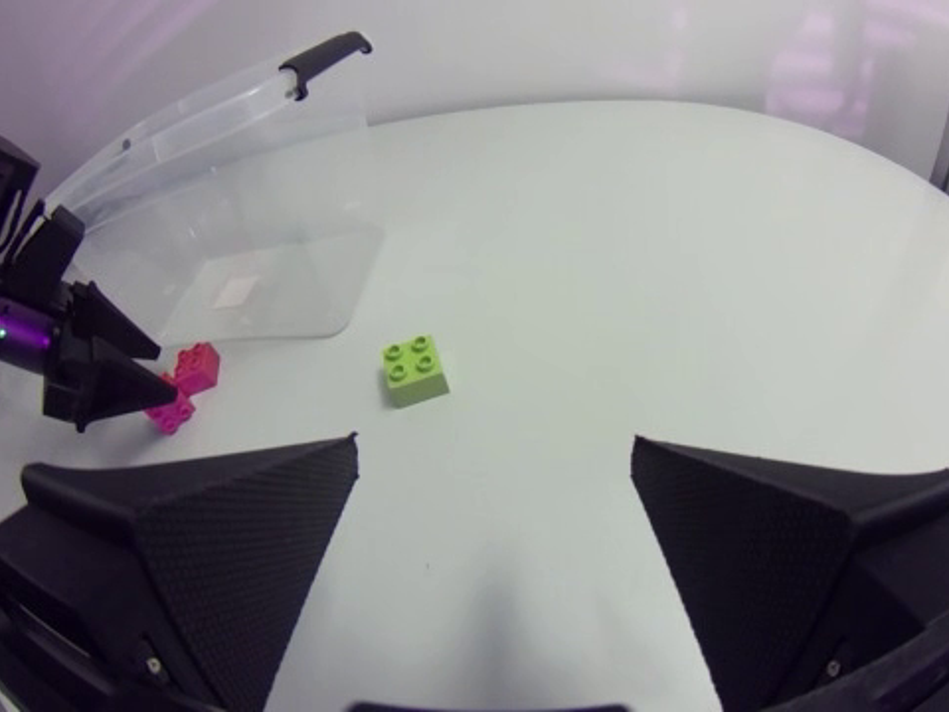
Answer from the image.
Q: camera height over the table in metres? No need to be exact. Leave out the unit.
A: 0.20
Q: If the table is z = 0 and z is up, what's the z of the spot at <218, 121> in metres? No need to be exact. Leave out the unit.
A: 0.17
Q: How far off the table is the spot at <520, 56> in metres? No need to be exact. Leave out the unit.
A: 0.07
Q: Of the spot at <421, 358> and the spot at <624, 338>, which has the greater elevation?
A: spot at <421, 358>
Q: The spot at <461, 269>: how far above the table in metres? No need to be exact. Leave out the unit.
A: 0.00
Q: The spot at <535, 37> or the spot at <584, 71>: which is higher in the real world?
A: spot at <535, 37>
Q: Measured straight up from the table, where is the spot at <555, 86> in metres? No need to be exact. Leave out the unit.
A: 0.02
